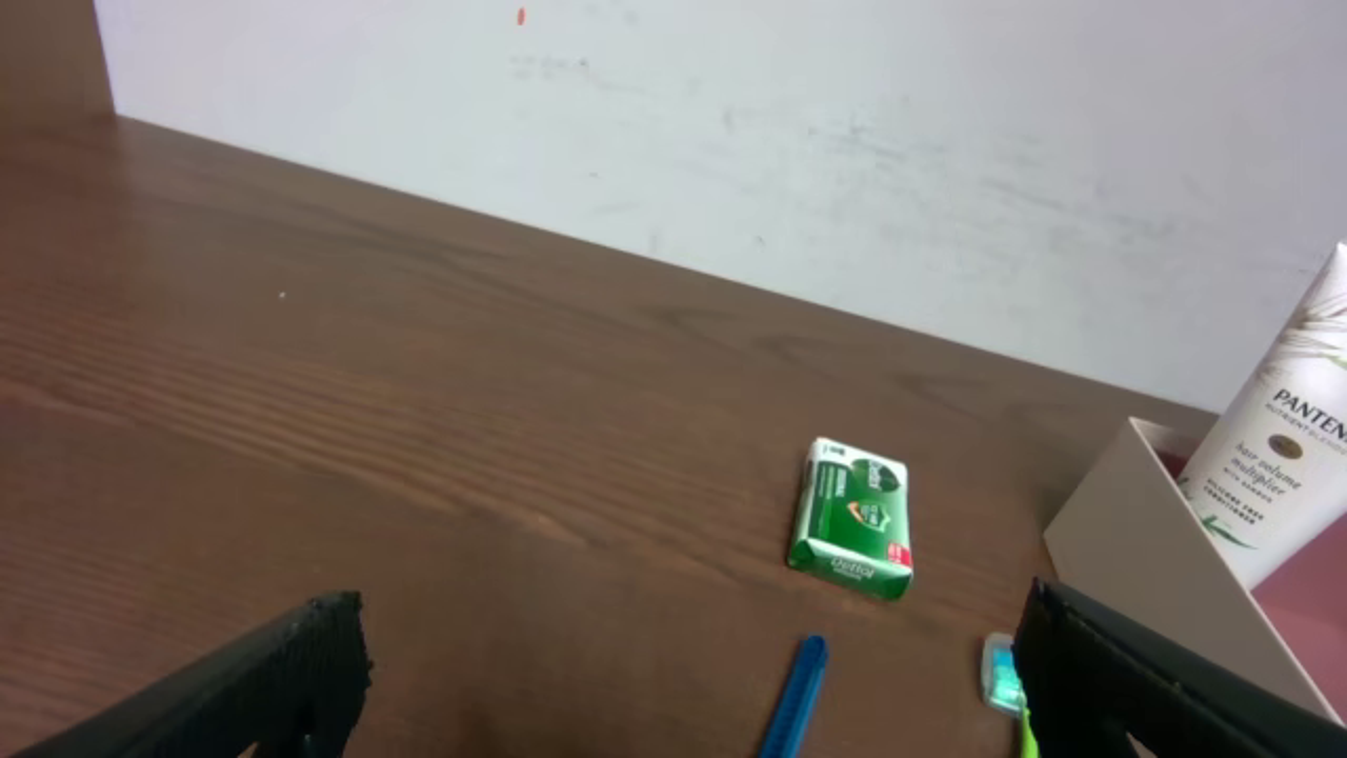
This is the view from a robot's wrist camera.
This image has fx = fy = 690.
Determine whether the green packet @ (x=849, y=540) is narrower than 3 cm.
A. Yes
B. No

B

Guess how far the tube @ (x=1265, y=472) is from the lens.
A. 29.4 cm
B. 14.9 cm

A

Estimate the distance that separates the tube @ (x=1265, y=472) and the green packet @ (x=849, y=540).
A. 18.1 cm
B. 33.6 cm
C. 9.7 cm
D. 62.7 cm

A

